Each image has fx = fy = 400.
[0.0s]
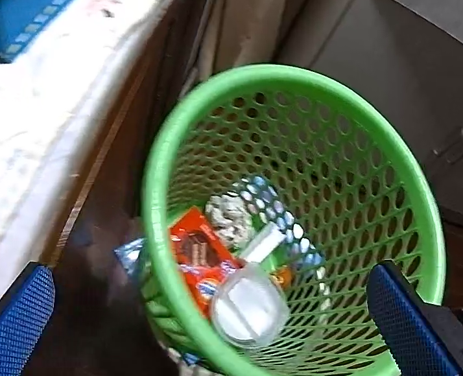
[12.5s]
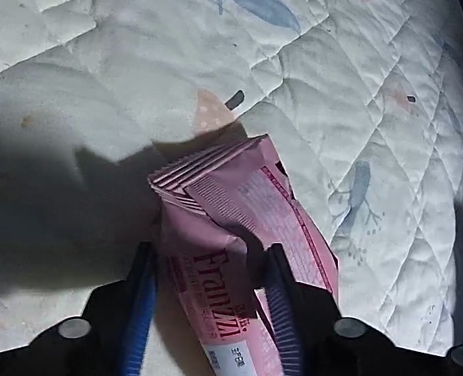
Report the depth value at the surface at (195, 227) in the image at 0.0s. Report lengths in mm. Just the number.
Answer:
464
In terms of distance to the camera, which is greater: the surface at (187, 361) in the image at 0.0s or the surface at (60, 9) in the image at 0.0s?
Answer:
surface at (187, 361) in the image at 0.0s
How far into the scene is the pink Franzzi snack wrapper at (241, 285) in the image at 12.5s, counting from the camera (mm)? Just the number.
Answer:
119
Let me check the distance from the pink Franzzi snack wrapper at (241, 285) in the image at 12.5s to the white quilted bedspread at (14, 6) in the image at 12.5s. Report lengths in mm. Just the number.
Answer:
120
